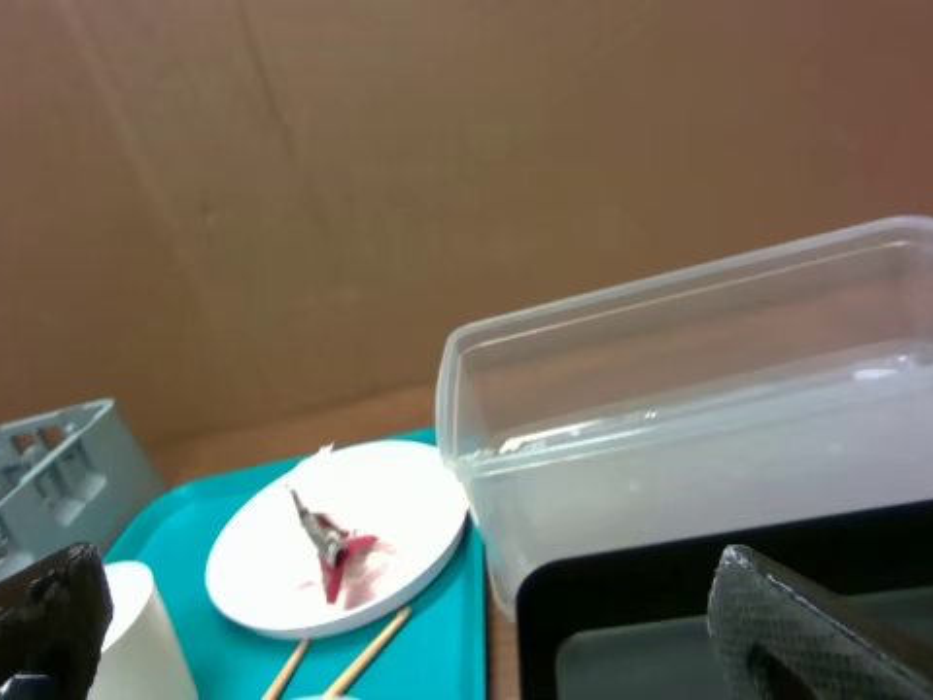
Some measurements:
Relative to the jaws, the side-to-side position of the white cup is 0.13 meters left.
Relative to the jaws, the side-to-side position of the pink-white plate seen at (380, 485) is 0.02 meters left.
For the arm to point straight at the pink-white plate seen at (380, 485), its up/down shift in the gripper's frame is 0.22 meters down.
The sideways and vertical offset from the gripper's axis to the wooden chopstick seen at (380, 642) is 0.02 meters left and 0.21 meters down.
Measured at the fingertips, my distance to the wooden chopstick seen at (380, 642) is 0.27 meters.
